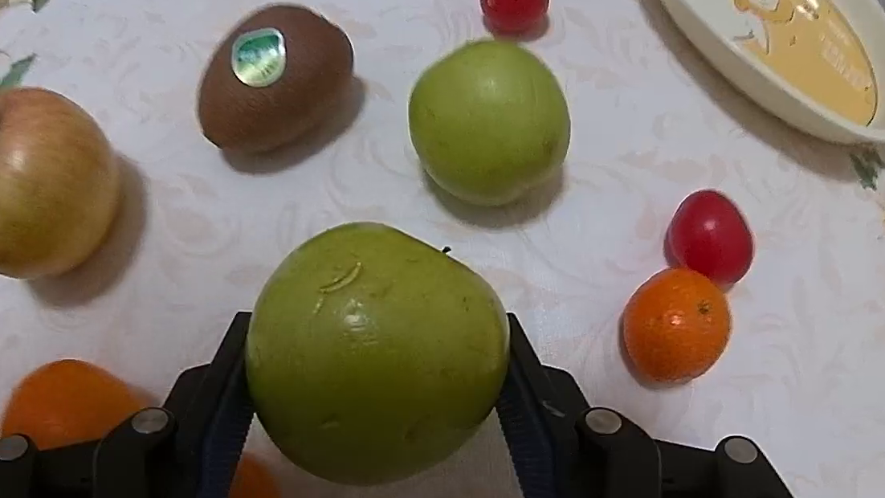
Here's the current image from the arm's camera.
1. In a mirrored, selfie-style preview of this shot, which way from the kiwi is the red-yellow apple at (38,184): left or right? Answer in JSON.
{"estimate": "right"}
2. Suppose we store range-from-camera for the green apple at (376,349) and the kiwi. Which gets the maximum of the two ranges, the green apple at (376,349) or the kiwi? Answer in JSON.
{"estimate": "the kiwi"}
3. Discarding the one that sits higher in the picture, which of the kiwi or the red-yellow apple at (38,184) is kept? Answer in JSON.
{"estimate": "the red-yellow apple"}
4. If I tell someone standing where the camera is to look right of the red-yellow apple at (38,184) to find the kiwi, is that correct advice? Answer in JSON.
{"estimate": "yes"}
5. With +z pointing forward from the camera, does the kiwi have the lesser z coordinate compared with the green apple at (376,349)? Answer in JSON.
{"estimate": "no"}
